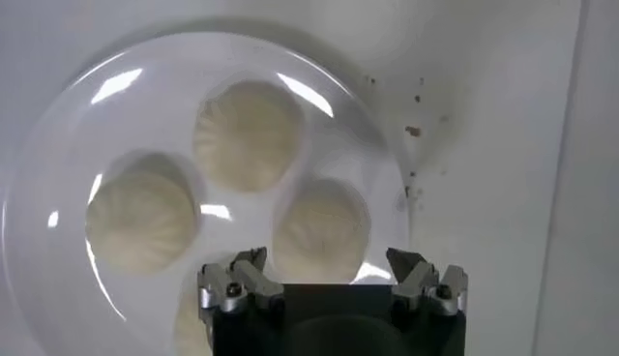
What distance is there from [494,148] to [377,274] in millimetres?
167

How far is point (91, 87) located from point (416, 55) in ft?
0.896

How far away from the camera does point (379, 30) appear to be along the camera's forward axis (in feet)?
0.949

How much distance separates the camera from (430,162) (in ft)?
0.999

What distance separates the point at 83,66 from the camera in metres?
0.264

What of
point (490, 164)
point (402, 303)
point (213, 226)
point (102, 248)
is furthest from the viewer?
point (490, 164)

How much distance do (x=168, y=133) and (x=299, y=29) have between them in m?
0.144

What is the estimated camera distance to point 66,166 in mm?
251

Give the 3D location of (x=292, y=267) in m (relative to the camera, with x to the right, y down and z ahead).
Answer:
(-0.018, 0.077, 0.287)

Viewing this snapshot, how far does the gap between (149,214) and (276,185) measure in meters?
0.103

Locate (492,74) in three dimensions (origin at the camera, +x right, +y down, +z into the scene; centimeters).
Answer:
(17.2, -10.2, 30.4)

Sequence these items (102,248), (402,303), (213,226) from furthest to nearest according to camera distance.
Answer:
(213,226) > (102,248) > (402,303)

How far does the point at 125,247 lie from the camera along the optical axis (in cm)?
23.8

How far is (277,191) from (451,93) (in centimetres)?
18.7

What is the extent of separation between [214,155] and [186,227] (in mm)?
64

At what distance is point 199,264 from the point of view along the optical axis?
0.283 metres

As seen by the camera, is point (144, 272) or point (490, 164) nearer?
point (144, 272)

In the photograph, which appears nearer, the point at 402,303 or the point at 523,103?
the point at 402,303

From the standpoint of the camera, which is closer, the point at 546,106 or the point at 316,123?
the point at 316,123

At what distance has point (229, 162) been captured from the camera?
0.255m

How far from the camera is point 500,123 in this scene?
1.013 ft

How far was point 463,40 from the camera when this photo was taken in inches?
11.74

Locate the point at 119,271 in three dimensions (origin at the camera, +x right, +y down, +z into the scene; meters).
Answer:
(-0.168, 0.078, 0.276)
